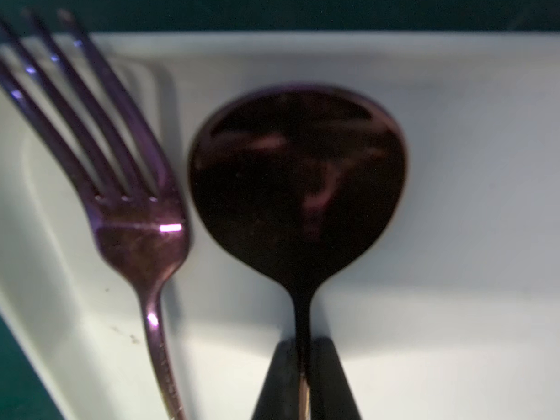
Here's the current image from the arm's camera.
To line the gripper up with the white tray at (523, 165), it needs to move 0.045 m to the right.
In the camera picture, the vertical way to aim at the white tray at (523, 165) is up.
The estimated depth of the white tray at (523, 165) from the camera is 0.068 m.
